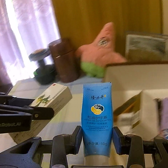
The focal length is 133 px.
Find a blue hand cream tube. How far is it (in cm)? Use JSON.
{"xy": [96, 111], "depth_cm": 15.6}
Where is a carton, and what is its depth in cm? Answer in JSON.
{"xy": [52, 97], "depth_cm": 20.3}
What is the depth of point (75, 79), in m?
0.613
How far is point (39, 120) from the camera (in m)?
0.169
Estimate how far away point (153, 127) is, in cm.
28.0
